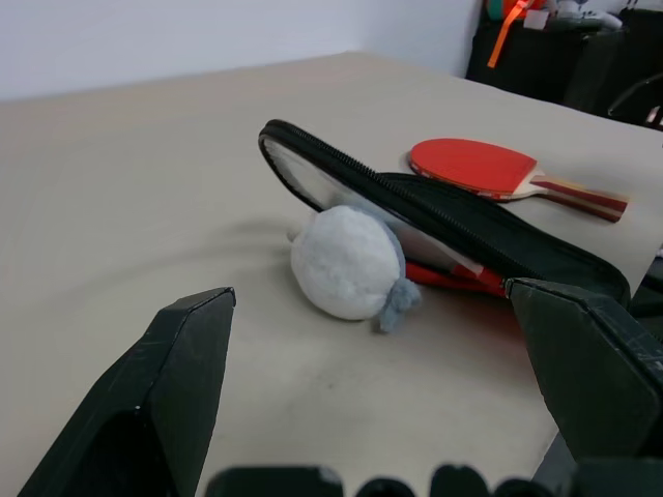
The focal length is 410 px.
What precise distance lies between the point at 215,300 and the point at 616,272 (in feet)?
0.90

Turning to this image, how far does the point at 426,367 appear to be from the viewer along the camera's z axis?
23.9cm

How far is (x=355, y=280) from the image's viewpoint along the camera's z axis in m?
0.23

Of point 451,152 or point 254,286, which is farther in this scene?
point 451,152

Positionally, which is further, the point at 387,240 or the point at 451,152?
the point at 451,152

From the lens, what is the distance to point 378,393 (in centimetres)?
22.4

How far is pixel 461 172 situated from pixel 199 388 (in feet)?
1.36

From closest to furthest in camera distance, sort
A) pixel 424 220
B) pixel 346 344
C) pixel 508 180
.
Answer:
pixel 424 220, pixel 346 344, pixel 508 180

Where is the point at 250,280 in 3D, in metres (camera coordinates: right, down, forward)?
(-0.056, 0.019, 0.286)

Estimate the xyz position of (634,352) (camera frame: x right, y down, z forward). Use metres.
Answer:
(0.049, 0.016, 0.064)

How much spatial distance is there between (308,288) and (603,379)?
0.603 ft

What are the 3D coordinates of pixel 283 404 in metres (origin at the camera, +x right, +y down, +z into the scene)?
(-0.025, 0.081, 0.216)

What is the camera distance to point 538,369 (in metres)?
0.09

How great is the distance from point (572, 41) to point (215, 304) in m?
1.20

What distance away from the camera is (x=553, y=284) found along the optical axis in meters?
0.10

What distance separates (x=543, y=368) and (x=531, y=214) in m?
0.35

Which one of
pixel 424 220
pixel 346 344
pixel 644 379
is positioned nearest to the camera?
pixel 644 379

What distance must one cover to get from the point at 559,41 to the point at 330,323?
3.605 feet

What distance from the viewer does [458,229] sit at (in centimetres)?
17.5

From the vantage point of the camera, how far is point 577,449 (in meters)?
0.07

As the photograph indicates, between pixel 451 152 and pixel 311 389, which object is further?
pixel 451 152

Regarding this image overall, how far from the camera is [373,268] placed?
0.23 m

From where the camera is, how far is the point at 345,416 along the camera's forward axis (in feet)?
0.69
